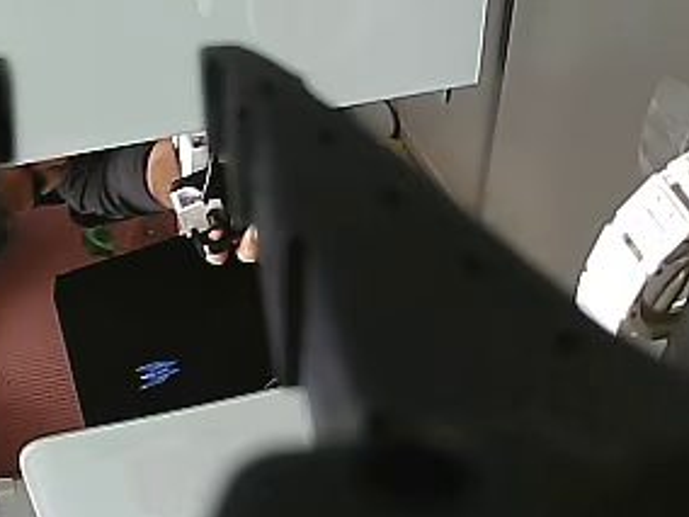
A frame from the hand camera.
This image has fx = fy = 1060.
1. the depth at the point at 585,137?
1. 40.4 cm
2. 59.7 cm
2
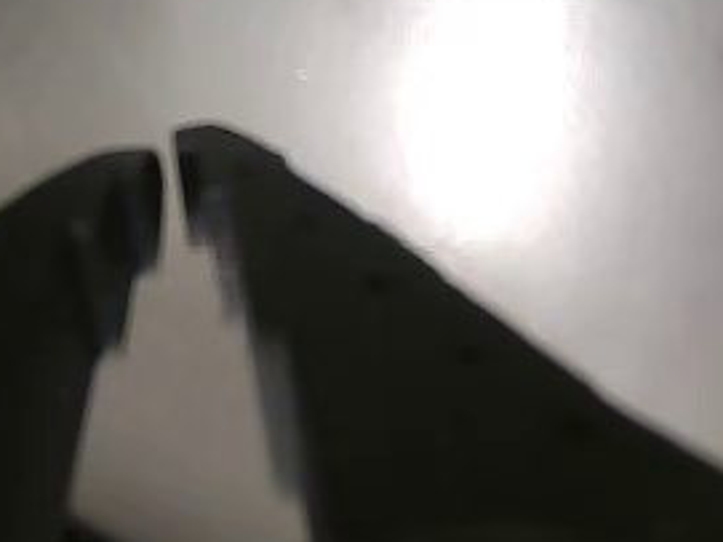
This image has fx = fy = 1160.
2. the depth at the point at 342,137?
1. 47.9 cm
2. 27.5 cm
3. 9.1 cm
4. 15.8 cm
4
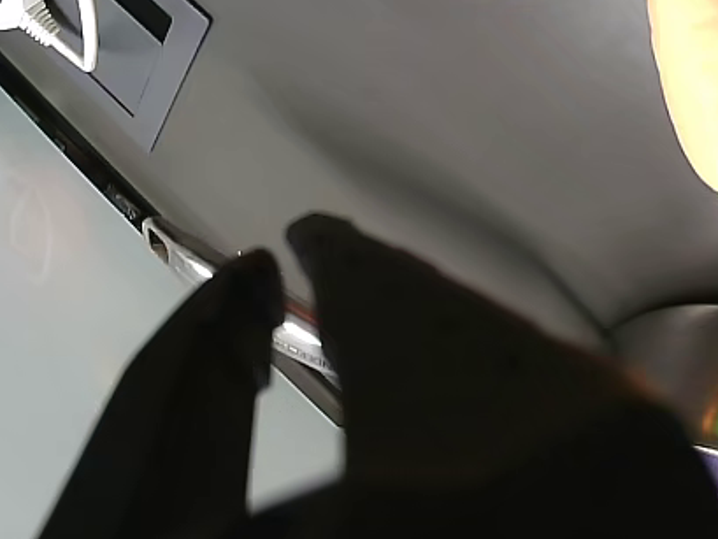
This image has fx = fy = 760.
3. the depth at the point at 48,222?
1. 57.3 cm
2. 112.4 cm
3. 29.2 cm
1
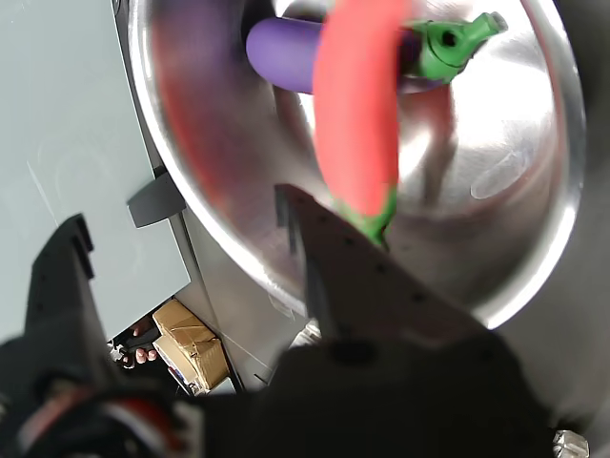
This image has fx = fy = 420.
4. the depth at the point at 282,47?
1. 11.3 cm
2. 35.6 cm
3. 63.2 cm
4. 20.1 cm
4
